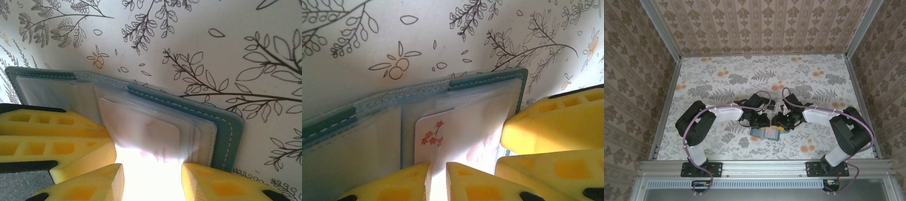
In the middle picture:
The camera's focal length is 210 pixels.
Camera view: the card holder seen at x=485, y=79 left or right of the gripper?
For the card holder seen at x=485, y=79, it's right.
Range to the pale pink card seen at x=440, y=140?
The camera is 3.6 inches from the pale pink card seen at x=440, y=140.
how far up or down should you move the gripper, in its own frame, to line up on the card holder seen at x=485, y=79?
Move 1.3 inches up.
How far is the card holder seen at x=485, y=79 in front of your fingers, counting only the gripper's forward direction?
About 1.1 inches along the axis.
